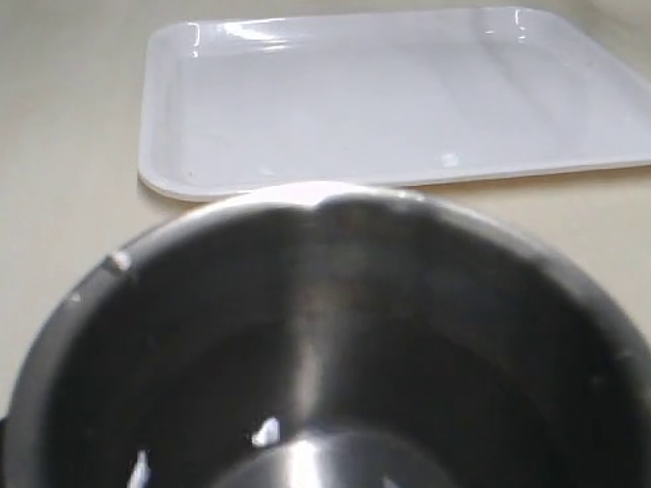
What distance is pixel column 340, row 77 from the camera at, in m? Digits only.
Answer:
0.37
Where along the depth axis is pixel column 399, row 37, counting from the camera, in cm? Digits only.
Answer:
42
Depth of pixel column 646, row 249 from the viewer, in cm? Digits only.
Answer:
26
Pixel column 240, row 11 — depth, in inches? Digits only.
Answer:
18
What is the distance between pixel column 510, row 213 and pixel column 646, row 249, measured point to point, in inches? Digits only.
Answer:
2
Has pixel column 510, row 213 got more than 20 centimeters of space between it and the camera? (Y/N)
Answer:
Y
